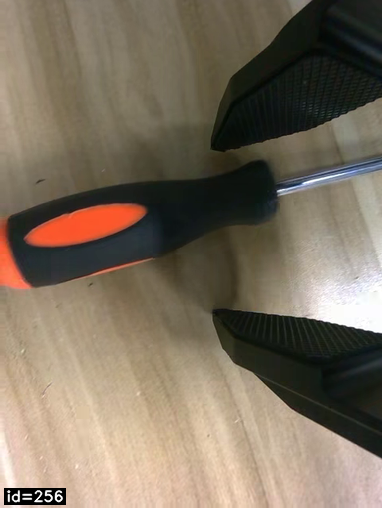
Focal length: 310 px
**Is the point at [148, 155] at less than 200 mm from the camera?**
Yes

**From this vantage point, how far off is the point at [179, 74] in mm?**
104 mm

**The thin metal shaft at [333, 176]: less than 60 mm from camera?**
No

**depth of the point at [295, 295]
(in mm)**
103 mm

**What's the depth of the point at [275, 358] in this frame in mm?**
65 mm

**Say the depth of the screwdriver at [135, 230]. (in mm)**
85 mm

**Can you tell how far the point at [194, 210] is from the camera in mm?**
88 mm

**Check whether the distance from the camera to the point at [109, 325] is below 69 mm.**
No

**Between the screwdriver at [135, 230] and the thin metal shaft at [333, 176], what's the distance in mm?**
66 mm

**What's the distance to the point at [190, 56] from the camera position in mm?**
104 mm

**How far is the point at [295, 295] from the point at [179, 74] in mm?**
84 mm

